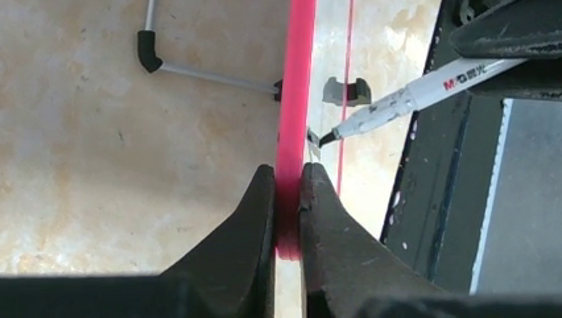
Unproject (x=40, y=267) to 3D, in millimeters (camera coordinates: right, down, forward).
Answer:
(-129, 57, 313)

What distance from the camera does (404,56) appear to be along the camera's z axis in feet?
1.630

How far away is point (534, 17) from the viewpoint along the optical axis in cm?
17.5

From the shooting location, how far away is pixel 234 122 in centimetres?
38.7

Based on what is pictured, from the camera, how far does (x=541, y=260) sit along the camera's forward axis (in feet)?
1.988

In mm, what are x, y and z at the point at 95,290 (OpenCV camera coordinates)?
(-11, 8, 34)

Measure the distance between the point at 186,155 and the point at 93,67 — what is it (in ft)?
0.259

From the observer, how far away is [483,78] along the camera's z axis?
0.186m

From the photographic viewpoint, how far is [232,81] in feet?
1.261

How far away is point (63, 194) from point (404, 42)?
0.315 meters

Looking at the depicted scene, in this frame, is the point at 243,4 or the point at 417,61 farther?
the point at 417,61

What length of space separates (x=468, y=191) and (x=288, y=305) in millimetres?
468

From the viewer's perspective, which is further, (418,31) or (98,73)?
(418,31)

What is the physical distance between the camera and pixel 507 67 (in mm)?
183

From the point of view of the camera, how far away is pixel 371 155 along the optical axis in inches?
18.41

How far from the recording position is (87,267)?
1.077ft

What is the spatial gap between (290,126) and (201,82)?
0.249 m

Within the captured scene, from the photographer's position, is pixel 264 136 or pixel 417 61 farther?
pixel 417 61

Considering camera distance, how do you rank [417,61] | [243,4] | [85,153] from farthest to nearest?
[417,61], [243,4], [85,153]

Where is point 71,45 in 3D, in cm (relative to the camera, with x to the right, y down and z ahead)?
(-12.0, -6.5, 32.4)

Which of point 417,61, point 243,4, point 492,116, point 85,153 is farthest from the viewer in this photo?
point 492,116

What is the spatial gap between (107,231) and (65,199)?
3.1cm

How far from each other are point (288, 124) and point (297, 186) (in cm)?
1.5
